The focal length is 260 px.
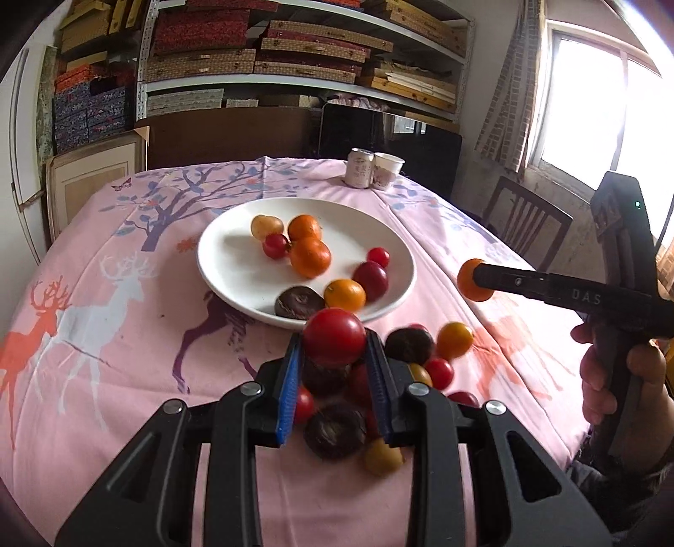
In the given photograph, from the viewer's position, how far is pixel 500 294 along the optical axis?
339mm

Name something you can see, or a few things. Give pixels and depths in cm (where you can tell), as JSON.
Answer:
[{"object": "red tomato", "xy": [334, 337], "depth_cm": 11.5}, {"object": "dark round fruit", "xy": [335, 431], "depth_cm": 15.1}, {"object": "pink deer-print tabletop", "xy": [105, 379]}, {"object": "white oval dish", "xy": [223, 261], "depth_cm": 28.4}]

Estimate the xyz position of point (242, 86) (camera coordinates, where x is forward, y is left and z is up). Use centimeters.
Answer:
(103.5, 48.3, 100.7)

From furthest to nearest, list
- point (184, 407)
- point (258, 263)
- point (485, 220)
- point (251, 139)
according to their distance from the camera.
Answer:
point (251, 139), point (485, 220), point (258, 263), point (184, 407)

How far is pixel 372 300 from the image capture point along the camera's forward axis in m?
0.270

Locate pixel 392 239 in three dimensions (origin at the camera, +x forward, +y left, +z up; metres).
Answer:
(0.353, -0.082, 0.053)

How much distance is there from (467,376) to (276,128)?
1287mm

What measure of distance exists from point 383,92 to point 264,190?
46.83 inches

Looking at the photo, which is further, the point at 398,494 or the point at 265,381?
the point at 398,494

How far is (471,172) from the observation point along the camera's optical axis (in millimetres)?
1462

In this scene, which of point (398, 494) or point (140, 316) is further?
point (140, 316)

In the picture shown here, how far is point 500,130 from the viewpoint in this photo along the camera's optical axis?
3.723ft

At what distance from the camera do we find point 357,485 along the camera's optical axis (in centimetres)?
13.3

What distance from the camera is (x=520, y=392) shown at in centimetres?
19.9

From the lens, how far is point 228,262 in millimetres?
288

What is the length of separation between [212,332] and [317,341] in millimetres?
152

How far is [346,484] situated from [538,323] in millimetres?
343

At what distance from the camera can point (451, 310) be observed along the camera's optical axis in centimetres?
29.5
